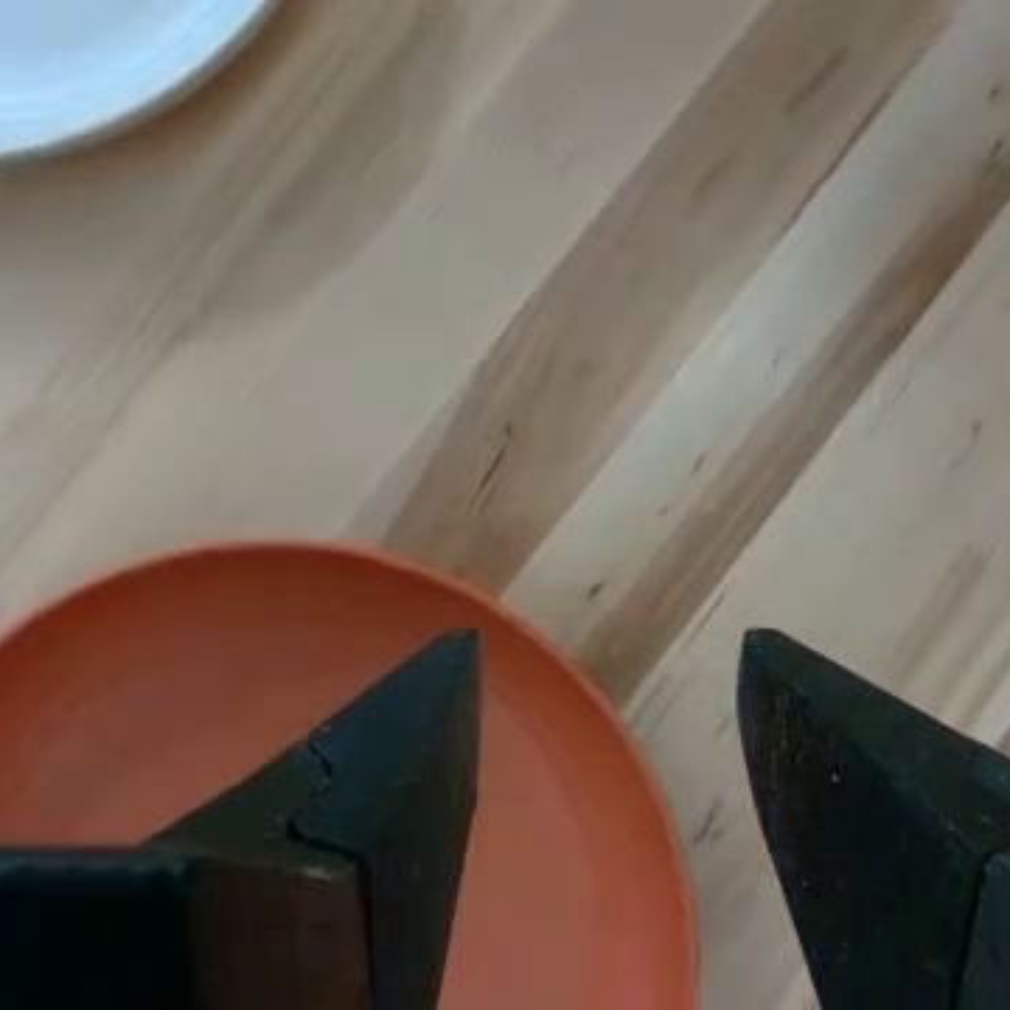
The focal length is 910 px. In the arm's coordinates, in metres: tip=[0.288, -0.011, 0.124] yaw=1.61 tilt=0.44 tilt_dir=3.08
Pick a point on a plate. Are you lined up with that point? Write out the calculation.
Plate: pixel (197, 699)
Going straight down, the gripper lands at: (553, 631)
Error right in the image ≈ -0.093 m
Error up in the image ≈ -0.017 m
Image right, in the arm's axes = (cos(yaw), sin(yaw)) = (cos(1.61), sin(1.61)) = (-0.039, 0.999)
Image up, in the arm's axes = (-sin(yaw), cos(yaw)) = (-0.999, -0.039)
Move = error right × image right + error up × image up = -0.093 × (-0.039, 0.999) + (-0.017) × (-0.999, -0.039) = (0.021, -0.092) m
Target = tip + move = (0.288, -0.011) + (0.021, -0.092) = (0.309, -0.103) m
Length of the move = √(0.021² + (-0.092)²) = 0.094 m
Lined up (within 0.02 m)? 0.094 ≥ 0.02, so no
